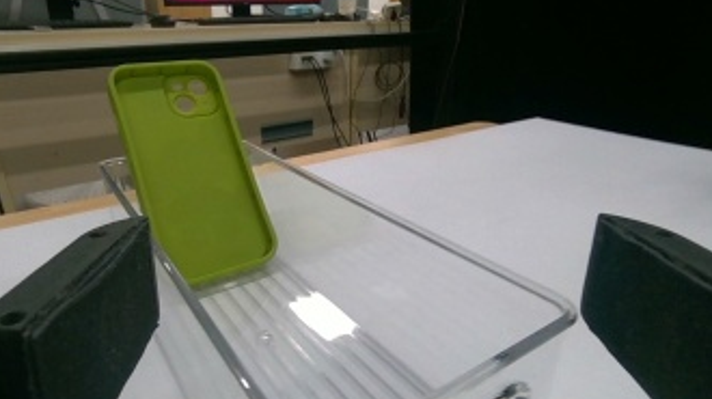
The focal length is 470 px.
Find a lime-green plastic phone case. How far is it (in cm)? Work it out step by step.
Location: (201, 201)
Edges: (154, 64), (226, 274)
Span in pixels = √((226 − 154)² + (274 − 64)²) = 222 px
Physical span ≈ 15.2 cm
Distance from the camera = focal length × physical span / span in pixels = 470 × 15.2 / 222 = 32.2 cm
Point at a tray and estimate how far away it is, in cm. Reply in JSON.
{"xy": [363, 352], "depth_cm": 23.5}
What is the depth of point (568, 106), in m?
1.264
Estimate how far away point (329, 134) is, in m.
1.793
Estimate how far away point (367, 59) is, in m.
1.747
